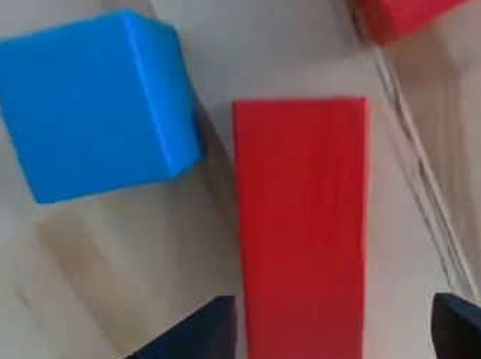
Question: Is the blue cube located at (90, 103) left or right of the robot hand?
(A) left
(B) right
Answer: (A)

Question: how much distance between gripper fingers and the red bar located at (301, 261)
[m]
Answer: 0.015 m

